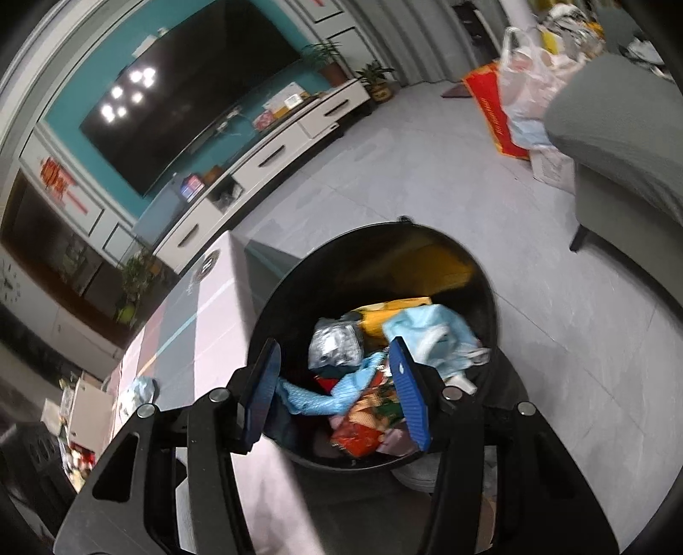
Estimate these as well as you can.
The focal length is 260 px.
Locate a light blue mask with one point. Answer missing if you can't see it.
<435, 337>
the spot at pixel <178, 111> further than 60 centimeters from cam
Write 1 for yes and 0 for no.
1
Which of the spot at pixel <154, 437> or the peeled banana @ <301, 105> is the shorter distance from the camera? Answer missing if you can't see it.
missing
